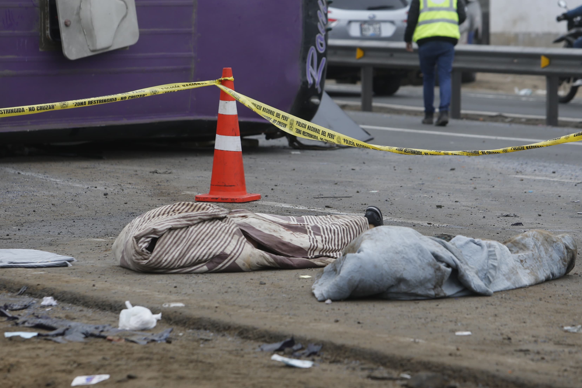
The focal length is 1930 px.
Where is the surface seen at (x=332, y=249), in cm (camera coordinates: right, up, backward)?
(21, -29, -1003)

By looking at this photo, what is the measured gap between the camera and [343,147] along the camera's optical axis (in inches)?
820

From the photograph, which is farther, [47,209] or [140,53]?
[140,53]

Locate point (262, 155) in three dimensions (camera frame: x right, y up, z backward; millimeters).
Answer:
(-290, 394, -19540)

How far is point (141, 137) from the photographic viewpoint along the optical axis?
18.1m

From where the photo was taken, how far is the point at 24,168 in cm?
1666

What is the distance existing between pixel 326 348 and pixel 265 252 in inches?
101

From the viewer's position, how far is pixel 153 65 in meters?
17.7

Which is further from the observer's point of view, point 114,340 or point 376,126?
point 376,126

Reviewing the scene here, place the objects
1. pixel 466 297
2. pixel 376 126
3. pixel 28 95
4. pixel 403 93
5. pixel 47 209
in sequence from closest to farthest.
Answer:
pixel 466 297 < pixel 47 209 < pixel 28 95 < pixel 376 126 < pixel 403 93

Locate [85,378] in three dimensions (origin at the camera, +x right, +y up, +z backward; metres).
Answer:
(-0.72, -0.64, -6.74)

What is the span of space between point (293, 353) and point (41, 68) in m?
9.94

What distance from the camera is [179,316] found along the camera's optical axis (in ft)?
26.4

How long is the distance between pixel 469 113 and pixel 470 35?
13.3m

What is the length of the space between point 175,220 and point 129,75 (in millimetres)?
8222

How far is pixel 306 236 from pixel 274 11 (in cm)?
898

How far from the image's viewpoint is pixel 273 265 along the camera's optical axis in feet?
32.0

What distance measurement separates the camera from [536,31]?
54024mm

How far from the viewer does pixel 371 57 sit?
30138 mm

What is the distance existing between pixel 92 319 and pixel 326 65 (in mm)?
12178

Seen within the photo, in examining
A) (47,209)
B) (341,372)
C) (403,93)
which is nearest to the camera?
(341,372)

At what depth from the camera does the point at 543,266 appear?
929cm

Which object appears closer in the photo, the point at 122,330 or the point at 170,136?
the point at 122,330
